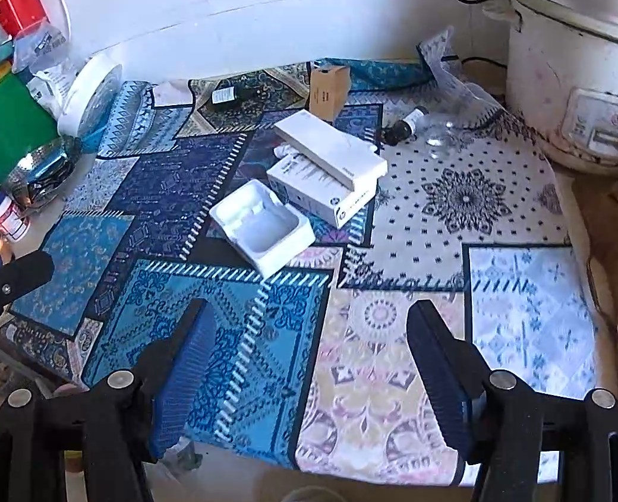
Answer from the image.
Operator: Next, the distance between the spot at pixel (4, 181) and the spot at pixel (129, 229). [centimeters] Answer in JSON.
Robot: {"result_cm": 35.1}
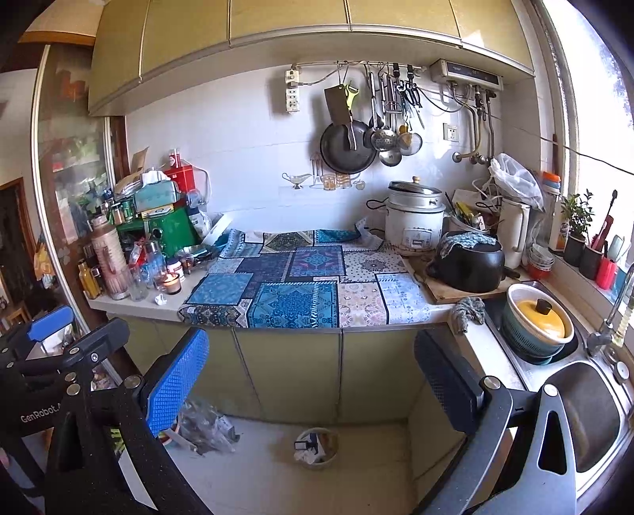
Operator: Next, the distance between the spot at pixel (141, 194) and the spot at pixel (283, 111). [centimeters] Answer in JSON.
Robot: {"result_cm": 70.5}
